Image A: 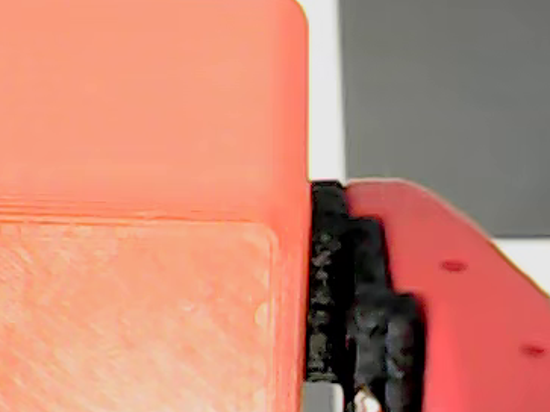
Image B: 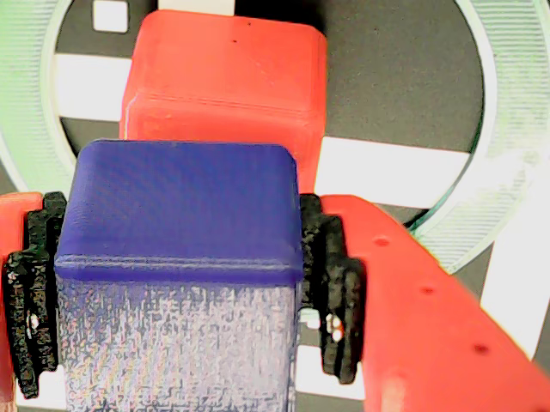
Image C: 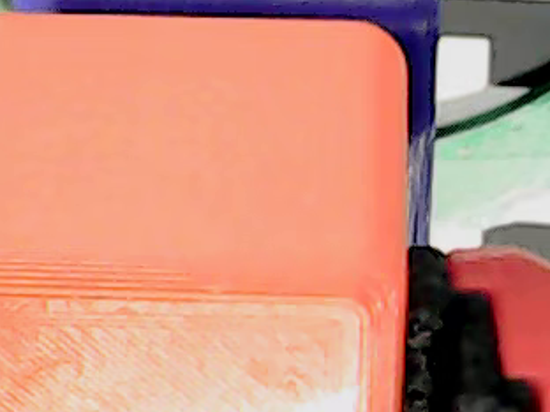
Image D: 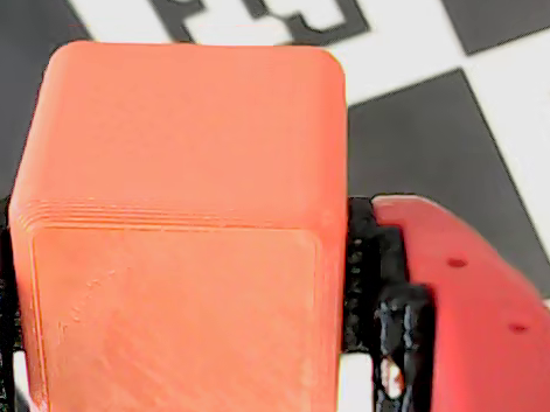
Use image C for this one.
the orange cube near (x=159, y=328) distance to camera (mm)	104
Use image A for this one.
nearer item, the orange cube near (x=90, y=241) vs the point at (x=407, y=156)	orange cube near (x=90, y=241)
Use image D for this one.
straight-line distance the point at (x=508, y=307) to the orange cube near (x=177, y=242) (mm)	45
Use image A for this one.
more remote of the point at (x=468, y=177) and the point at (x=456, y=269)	point at (x=468, y=177)
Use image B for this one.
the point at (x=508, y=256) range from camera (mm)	203
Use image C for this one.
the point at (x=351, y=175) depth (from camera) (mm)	110
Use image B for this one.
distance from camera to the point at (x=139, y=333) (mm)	103
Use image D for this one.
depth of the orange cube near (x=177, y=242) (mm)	105
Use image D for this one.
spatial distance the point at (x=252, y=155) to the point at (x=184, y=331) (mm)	27
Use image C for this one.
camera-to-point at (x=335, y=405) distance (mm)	106
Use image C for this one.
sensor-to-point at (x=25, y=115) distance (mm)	115
